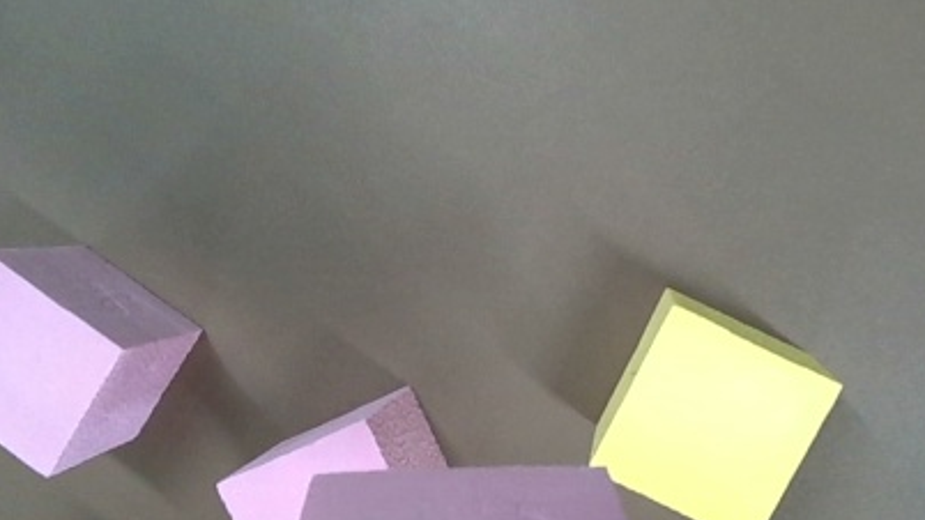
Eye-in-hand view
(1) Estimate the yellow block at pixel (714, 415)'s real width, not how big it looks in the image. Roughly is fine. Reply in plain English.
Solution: Around 6 centimetres, I'd say.
